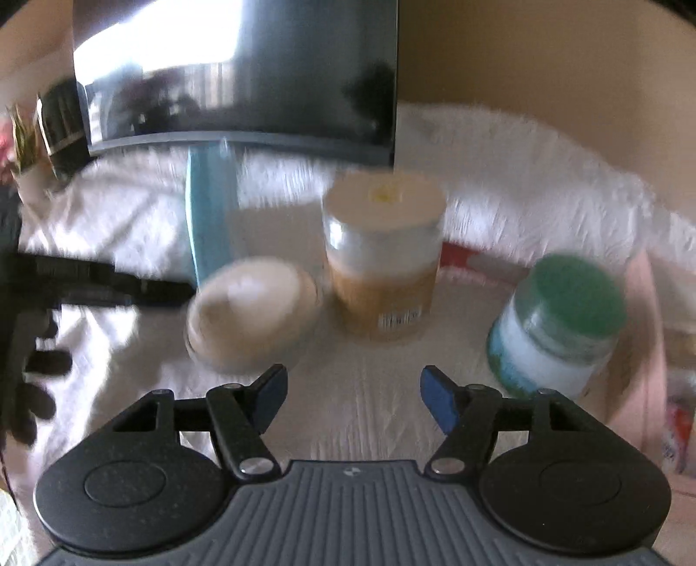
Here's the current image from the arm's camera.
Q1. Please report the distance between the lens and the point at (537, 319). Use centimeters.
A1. 14.9 cm.

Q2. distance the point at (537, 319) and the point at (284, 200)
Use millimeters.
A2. 281 mm.

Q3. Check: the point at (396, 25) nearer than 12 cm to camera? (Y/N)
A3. N.

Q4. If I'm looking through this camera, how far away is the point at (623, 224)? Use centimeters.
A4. 22.7 cm.

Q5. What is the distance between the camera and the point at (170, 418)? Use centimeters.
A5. 7.1 cm.

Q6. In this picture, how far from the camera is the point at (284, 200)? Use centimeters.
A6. 34.1 cm.

